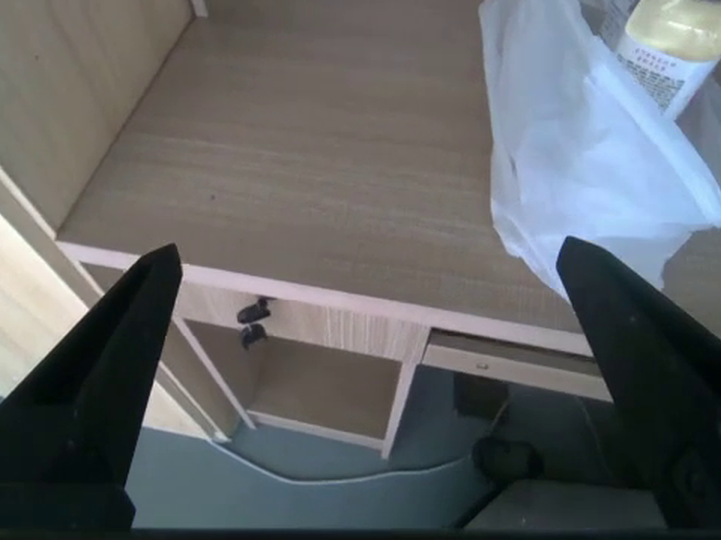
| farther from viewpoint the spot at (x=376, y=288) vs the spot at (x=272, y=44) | the spot at (x=272, y=44) |
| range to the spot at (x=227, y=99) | 459 millimetres |
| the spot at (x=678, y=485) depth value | 89 millimetres |
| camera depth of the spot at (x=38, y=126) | 342 millimetres |
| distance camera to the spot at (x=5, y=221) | 336 millimetres |
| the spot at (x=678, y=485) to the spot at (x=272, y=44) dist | 517 millimetres |
